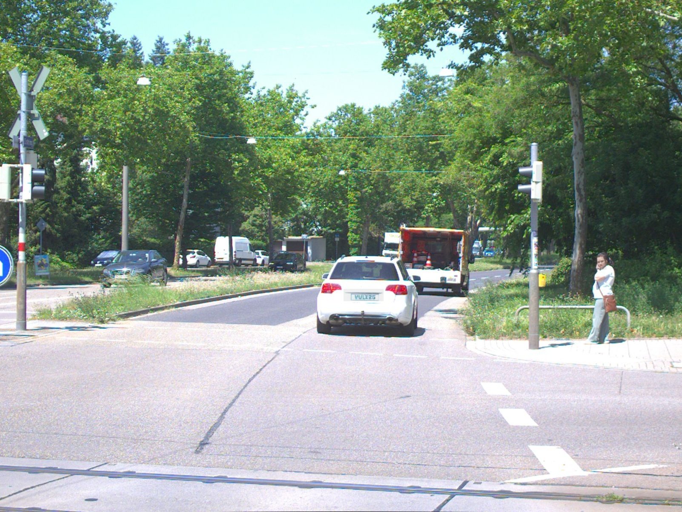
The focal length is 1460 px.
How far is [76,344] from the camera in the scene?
2128 cm

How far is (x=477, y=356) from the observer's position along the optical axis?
2175 centimetres

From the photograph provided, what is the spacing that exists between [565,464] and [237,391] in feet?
18.5

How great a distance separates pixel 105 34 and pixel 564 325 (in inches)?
1924

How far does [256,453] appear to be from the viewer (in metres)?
10.8

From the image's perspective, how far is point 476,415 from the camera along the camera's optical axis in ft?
45.0

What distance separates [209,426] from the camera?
40.7 ft

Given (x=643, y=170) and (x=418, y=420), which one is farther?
(x=643, y=170)

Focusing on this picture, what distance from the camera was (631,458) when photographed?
1083 centimetres

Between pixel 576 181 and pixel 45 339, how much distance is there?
27.6 m

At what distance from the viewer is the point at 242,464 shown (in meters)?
10.5

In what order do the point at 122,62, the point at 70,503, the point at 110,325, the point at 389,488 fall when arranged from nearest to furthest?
the point at 70,503 < the point at 389,488 < the point at 110,325 < the point at 122,62

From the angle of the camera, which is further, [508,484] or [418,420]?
[418,420]

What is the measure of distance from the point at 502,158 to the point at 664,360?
27742mm

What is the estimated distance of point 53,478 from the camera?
9.61 meters

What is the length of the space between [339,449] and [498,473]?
1.64 m

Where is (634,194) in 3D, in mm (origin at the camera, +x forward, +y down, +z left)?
(40091, -1680, -8044)

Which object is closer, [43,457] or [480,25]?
[43,457]

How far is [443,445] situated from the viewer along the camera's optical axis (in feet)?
38.0

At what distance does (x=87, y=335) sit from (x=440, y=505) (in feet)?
50.2

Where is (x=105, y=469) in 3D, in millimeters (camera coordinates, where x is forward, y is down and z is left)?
(10034, 1457, 1620)

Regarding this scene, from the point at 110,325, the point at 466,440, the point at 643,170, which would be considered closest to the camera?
the point at 466,440

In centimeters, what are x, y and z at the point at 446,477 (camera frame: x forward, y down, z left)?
(985, 148, -71)
